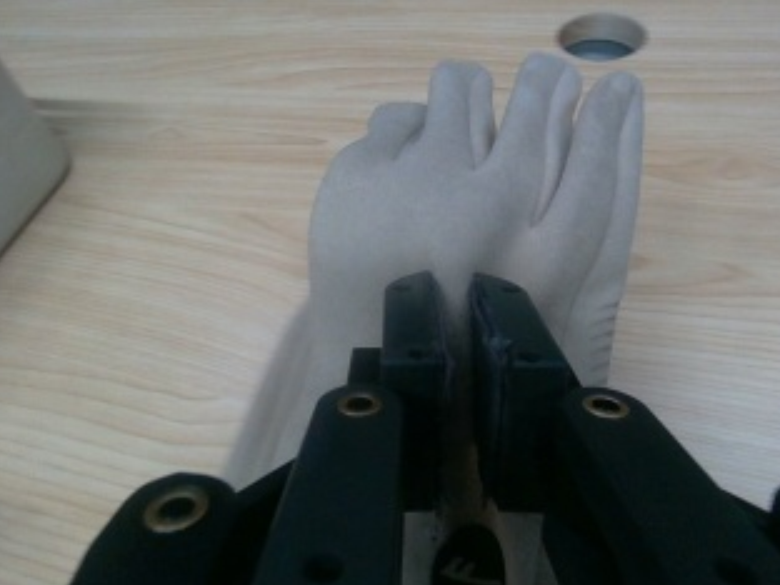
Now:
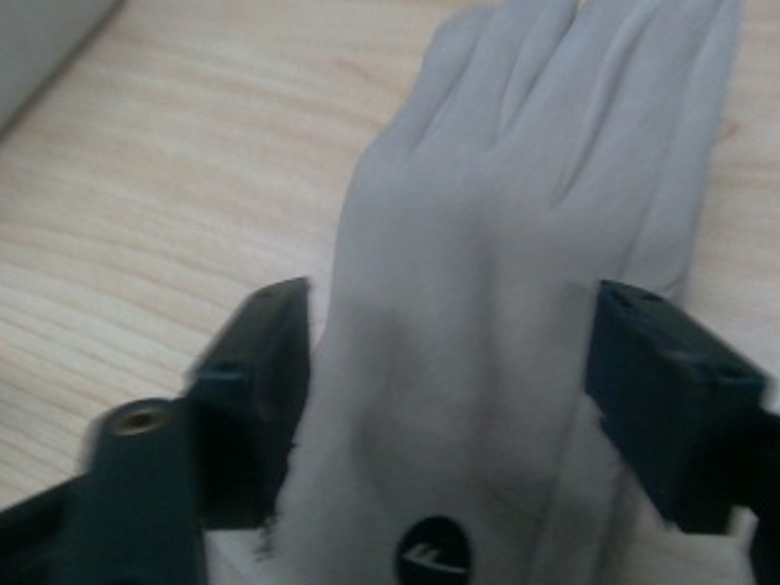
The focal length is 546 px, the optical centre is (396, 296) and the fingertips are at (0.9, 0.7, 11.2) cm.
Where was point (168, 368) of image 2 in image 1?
[124, 470]
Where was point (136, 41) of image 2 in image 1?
[80, 205]
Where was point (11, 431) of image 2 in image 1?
out of view
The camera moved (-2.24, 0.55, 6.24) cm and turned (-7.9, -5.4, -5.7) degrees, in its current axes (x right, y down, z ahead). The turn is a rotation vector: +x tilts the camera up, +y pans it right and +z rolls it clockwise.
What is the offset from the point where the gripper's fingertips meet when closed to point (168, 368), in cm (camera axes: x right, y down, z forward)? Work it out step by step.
Same point in image 1: (124, 470)
Lens distortion: small, but the shift is too small to rely on once the turn is undone
Estimated depth ≈ 15.9 cm
Right of the camera = (x - centre x) * depth / focal length = (168 - 396) * 15.9 / 546 = -6.6 cm
Down from the camera = (y - centre y) * depth / focal length = (368 - 296) * 15.9 / 546 = 2.1 cm
From the fingertips = (right, down, depth) - fingertips = (-6.6, 2.1, 15.9) - (0.9, 0.7, 11.2) = (-7.5, 1.4, 4.7) cm
Is that point where the fingertips would close? no
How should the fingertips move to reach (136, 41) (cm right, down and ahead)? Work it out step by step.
Same point in image 1: (80, 205)
Lens distortion: small
Corrected for the turn = (80, 205) rotated by (7.9, 5.4, 5.7) degrees = (149, 103)
Disparity in y = 103 - 41 = 62 px
Pixels from centre = 103 - 296 = -193 px
Depth = (focal length * move down - pixels from centre * move ahead) / disparity = (546 * 0.55 - (-193) * 6.24) / 62 = (300.3 - (-1204.32)) / 62 = 1504.62 / 62 = 24.3 cm
Right of the camera ≈ -11.7 cm
Down from the camera ≈ -11.5 cm
From the fingertips = (right, down, depth) - fingertips = (-11.7, -11.5, 24.3) - (0.9, 0.7, 11.2) = (-12.6, -12.2, 13.1) cm
Is that point where the fingertips would close? no
